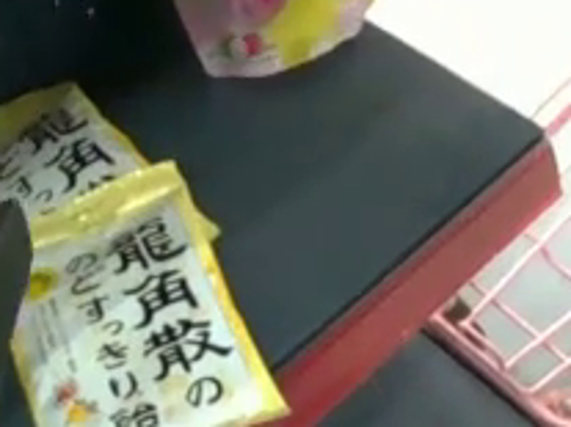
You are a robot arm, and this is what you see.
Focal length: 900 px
**how far away is the surface at (x=285, y=392) from the camera in this shot**
50.0cm

**Camera-to-surface at (x=211, y=119) range?**
61.9cm

**Which one is deeper in the image, the surface at (x=150, y=125) or the surface at (x=252, y=326)?**
the surface at (x=150, y=125)

**What's the camera's distance to the surface at (x=332, y=23)?**
63.0cm

**How far from the camera would you say the surface at (x=282, y=345) is?**
50.7cm

